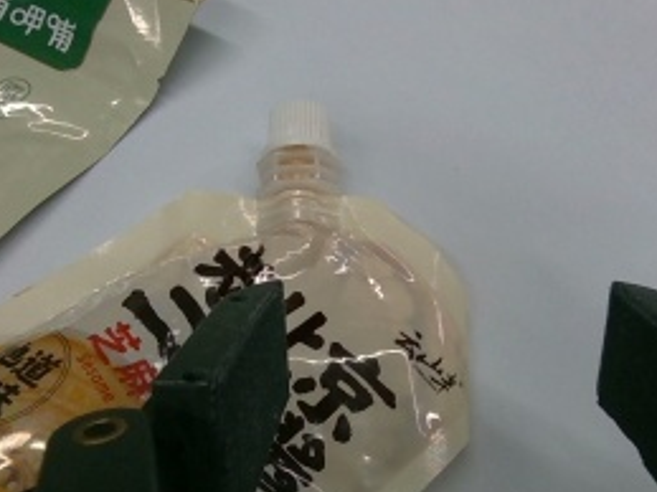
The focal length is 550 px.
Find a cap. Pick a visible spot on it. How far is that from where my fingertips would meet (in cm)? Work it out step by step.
Where the fingertips would meet: at (440, 315), depth ≈ 11.2 cm
Cap: at (298, 115), depth ≈ 17.0 cm
Forward = object depth - fingertip depth = 17.0 - 11.2 = 5.8 cm
Right of the fingertips ≈ -3.9 cm
Down from the fingertips ≈ -5.8 cm
Total distance = √(forward² + right² + down²) = √(5.8² + (-3.9)² + (-5.8)²) = 9.1 cm
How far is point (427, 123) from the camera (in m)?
0.177
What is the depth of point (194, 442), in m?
0.066
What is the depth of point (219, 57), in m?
0.180
